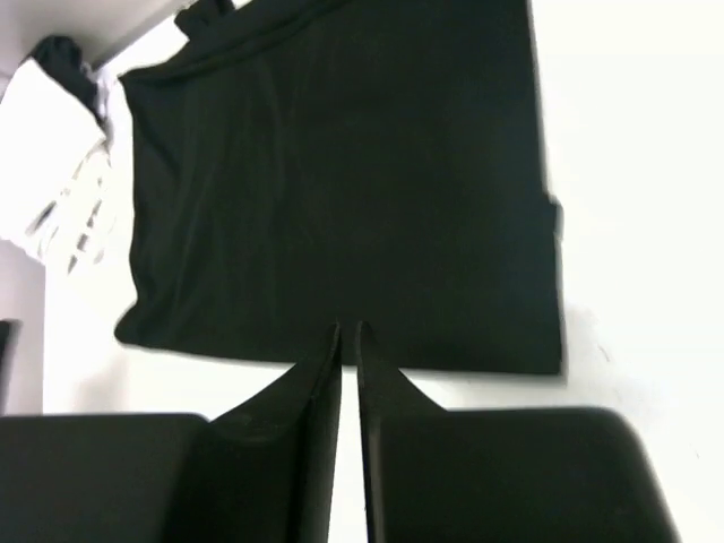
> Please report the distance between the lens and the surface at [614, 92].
Approximately 20.3 centimetres.
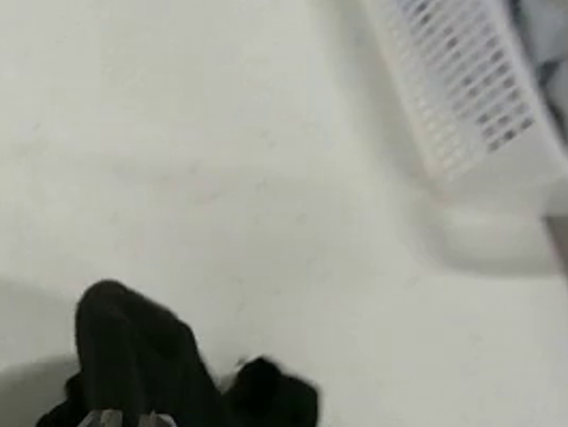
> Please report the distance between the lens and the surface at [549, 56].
Approximately 79.8 centimetres.
